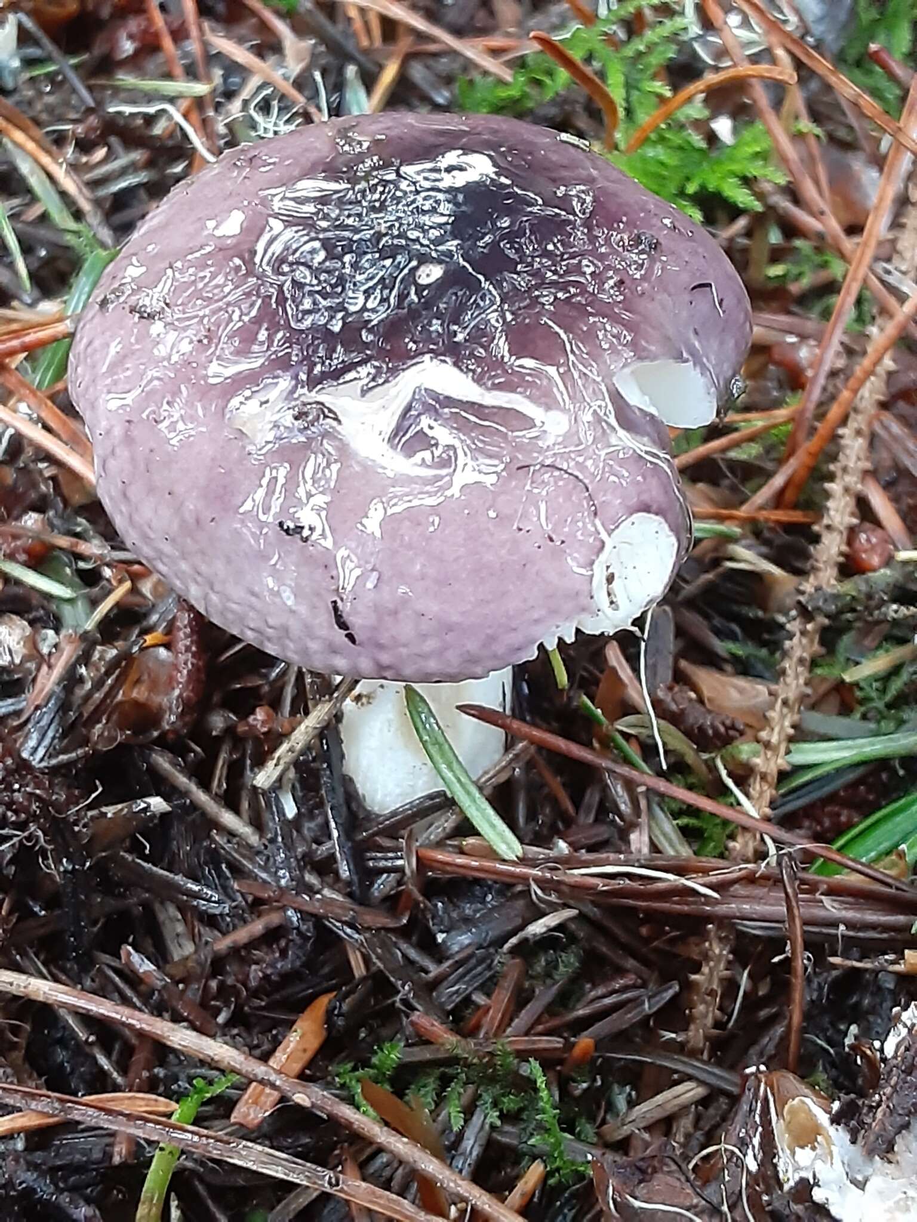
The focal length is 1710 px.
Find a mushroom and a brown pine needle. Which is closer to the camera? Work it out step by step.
Mushroom: pixel (408, 397), depth ≈ 18.2 cm
Brown pine needle: pixel (705, 88), depth ≈ 24.4 cm
Compare the depths: 18.2 < 24.4
Closer: mushroom
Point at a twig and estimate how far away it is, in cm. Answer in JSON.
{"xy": [795, 960], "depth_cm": 19.4}
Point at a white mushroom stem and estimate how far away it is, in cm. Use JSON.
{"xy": [397, 742], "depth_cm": 22.6}
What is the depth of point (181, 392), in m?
0.184
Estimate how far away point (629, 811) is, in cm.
22.1
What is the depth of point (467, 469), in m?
0.180
